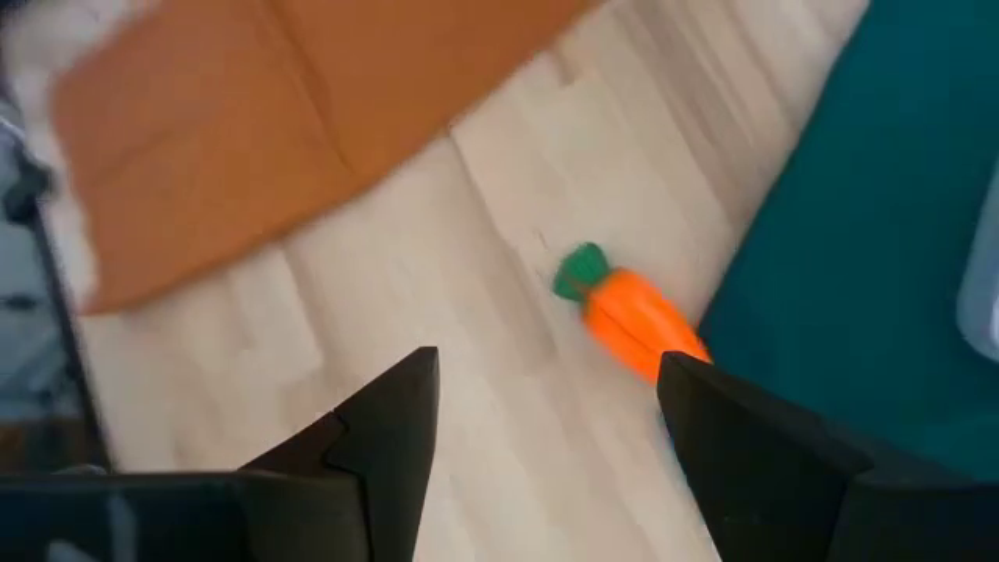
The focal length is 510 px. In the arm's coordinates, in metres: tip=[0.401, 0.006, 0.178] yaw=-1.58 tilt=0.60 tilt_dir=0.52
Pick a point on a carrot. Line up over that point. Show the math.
Carrot: pixel (628, 317)
Where the gripper would land: (621, 366)
Offset right in the image ≈ 0.008 m
Offset up in the image ≈ 0.022 m
Image right, in the arm's axes = (cos(yaw), sin(yaw)) = (cos(-1.58), sin(-1.58)) = (-0.009, -1.000)
Image up, in the arm's axes = (-sin(yaw), cos(yaw)) = (1.000, -0.009)
Move = offset right × image right + offset up × image up = 0.008 × (-0.009, -1.000) + 0.022 × (1.000, -0.009) = (0.022, -0.008) m
New position = tip + move = (0.401, 0.006) + (0.022, -0.008) = (0.423, -0.002) m
Distance to move = √(0.022² + (-0.008)²) = 0.023 m
Lined up before moving (within 0.02 m)? 0.023 ≥ 0.02, so no
